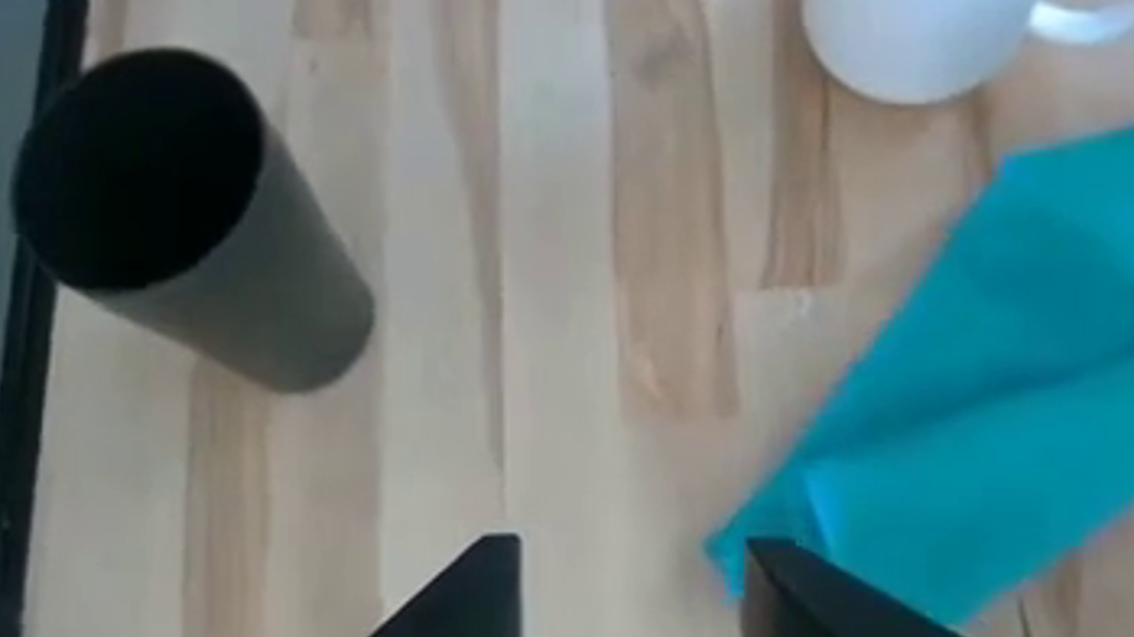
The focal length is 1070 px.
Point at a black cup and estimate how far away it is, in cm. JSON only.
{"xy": [167, 219], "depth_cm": 35.4}
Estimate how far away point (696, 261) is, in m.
0.406
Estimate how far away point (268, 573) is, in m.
0.395
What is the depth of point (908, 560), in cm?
34.5
